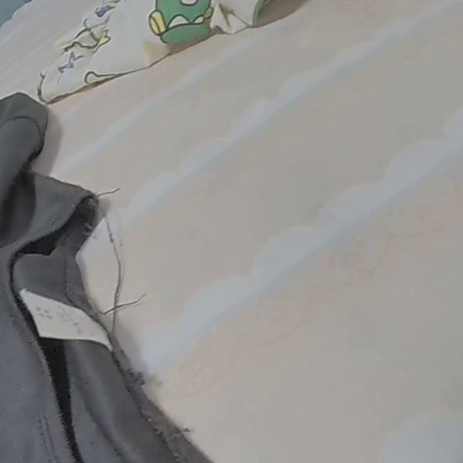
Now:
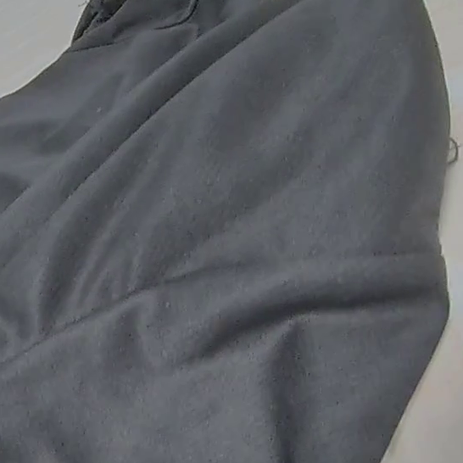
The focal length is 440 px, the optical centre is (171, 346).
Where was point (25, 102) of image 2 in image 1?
out of view
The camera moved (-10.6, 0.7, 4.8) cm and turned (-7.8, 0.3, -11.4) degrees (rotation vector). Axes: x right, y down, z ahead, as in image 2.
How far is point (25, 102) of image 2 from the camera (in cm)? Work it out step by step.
In image 1: out of view, so can't triangulate
Depth ≈ 24.3 cm
